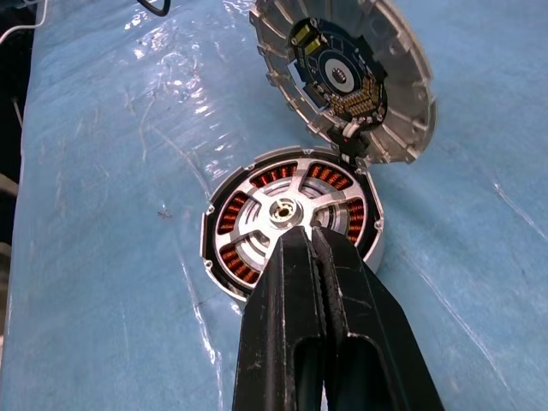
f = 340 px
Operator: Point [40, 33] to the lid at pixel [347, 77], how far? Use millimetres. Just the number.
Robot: 672
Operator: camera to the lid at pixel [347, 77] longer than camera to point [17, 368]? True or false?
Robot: false
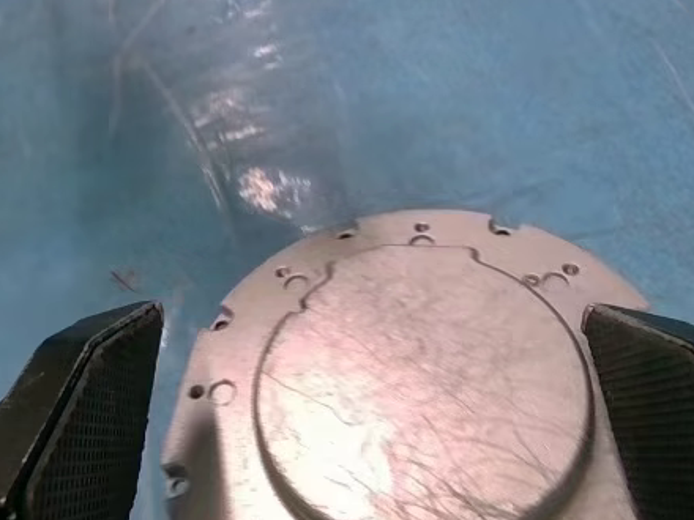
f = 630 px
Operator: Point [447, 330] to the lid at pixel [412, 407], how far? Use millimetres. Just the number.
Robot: 15
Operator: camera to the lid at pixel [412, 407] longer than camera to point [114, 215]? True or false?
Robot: false
